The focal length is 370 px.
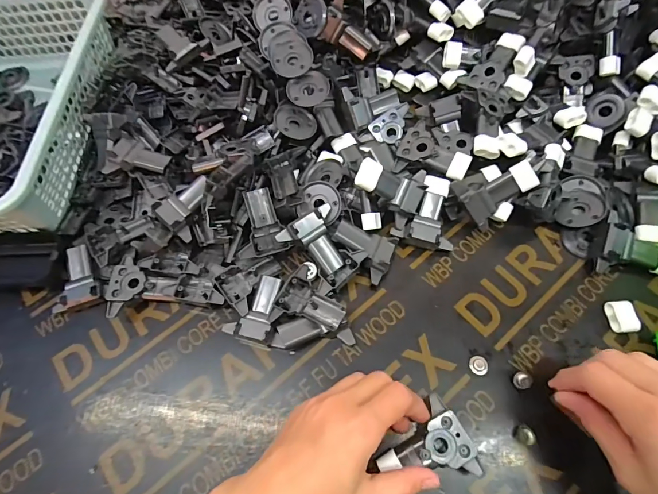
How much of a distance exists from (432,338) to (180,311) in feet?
0.742

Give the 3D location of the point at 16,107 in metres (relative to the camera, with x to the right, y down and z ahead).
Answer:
(-0.378, -0.169, 0.446)

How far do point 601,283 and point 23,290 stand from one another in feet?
1.757

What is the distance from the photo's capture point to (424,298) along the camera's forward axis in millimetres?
331

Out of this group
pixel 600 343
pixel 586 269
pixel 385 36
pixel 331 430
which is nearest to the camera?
pixel 331 430

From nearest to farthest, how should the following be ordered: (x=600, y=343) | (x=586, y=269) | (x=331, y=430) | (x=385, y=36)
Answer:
(x=331, y=430)
(x=600, y=343)
(x=586, y=269)
(x=385, y=36)

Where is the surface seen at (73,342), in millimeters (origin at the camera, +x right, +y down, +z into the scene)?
(-229, 86, 330)

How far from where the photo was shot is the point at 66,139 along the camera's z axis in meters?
0.377

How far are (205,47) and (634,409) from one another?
19.07 inches

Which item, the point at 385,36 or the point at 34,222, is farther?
the point at 385,36

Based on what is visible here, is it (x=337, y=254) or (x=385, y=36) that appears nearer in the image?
(x=337, y=254)

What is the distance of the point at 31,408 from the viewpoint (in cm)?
30.5

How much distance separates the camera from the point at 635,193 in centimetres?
34.8

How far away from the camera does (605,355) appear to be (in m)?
0.242

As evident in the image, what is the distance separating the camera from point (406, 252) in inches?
13.84

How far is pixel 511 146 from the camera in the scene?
13.22 inches

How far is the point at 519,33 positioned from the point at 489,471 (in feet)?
1.323

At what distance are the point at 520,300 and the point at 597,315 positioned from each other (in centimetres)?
6.3

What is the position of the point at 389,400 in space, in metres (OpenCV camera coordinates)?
(0.040, 0.099, 0.239)

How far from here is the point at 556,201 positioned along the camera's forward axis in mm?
334

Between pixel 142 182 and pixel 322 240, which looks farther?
pixel 142 182

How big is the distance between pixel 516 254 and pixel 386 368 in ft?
0.534

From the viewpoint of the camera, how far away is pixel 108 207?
15.00 inches
